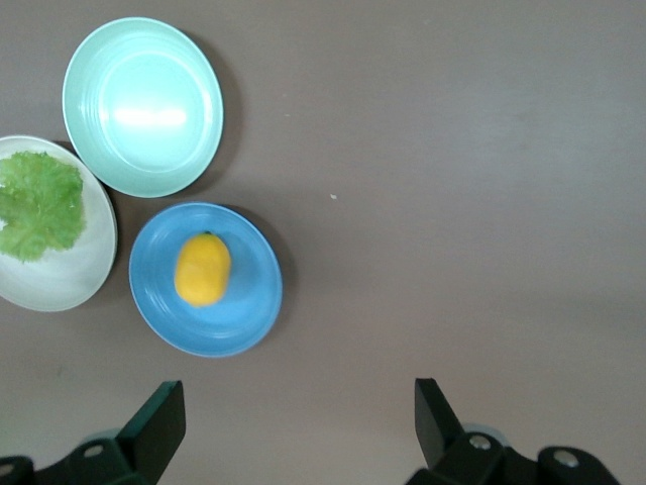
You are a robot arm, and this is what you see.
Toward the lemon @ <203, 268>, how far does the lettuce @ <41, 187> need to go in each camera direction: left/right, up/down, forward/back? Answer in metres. right 0.199; down 0.094; back 0.021
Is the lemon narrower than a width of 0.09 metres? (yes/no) Yes
